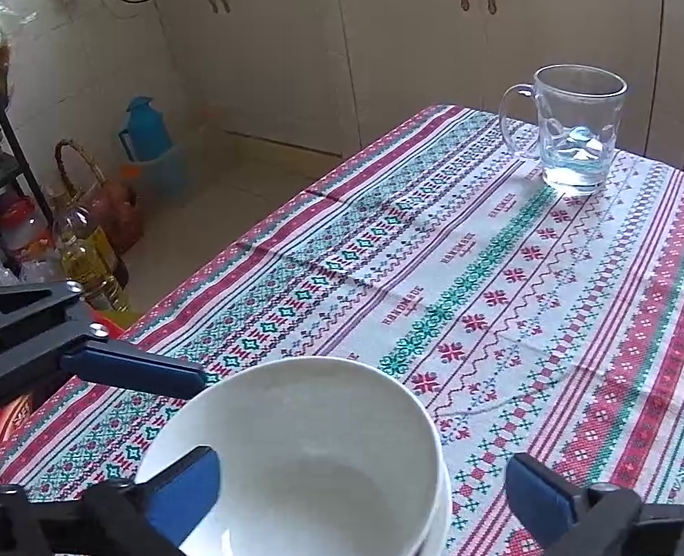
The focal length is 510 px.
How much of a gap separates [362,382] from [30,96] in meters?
1.70

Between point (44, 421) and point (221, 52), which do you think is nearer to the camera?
point (44, 421)

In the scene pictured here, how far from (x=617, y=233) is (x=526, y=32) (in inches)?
27.93

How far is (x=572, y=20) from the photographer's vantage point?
81.1 cm

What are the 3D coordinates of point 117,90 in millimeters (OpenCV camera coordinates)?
(-777, -667, 1589)

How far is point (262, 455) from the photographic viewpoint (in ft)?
0.59

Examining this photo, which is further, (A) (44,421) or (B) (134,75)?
(B) (134,75)

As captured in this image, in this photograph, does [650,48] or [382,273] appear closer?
[382,273]

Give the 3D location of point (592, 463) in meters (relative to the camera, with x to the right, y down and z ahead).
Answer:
(0.129, 0.093, 0.228)

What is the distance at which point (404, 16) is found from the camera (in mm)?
1054

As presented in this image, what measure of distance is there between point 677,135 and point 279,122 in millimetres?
1146

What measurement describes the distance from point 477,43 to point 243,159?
1030mm

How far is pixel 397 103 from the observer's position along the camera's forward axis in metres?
1.23

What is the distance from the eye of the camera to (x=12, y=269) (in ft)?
3.97

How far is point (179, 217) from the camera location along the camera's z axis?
1.59 metres

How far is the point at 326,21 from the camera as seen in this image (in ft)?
3.95

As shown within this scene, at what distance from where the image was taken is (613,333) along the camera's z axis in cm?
29.1
